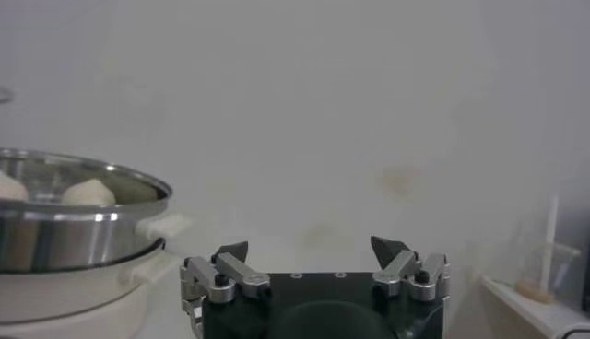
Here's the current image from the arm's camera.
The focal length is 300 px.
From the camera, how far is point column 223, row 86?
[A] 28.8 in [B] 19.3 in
A
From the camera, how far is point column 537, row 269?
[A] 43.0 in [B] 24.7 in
B
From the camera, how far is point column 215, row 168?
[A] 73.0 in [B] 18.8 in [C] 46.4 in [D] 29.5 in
D
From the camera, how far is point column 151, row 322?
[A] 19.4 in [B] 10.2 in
A
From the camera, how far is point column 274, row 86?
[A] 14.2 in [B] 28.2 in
B
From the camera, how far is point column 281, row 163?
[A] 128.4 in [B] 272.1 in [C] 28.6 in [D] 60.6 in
C
